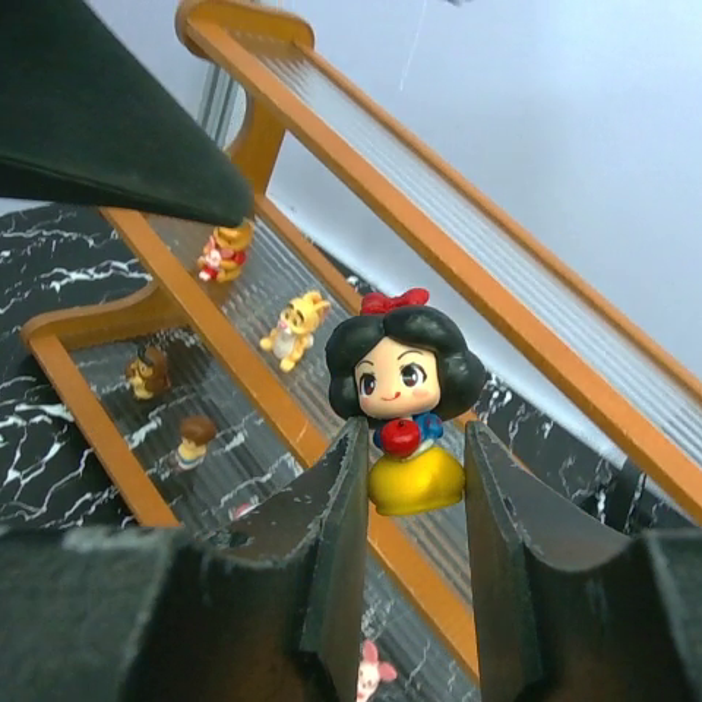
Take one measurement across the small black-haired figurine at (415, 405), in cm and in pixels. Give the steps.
Real span ≈ 5.6 cm
Edges: (368, 294), (456, 501)
Span in the image = √((456 - 368)² + (501 - 294)²) = 225 px
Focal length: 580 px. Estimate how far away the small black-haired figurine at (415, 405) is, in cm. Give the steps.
Depth = focal length × real span / span in the image = 580 × 5.6 / 225 = 14.4 cm
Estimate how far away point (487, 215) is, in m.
0.359
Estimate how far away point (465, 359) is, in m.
0.139
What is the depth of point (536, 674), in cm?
6.3
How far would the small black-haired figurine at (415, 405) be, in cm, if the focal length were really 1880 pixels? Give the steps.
Depth = focal length × real span / span in the image = 1880 × 5.6 / 225 = 46.8 cm
